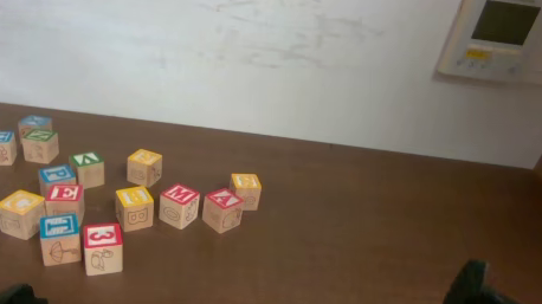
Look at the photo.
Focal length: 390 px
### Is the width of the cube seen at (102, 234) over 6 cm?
no

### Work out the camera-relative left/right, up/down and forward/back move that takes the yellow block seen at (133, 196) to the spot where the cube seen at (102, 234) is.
left: 1.2 cm, down: 2.8 cm, back: 5.7 cm

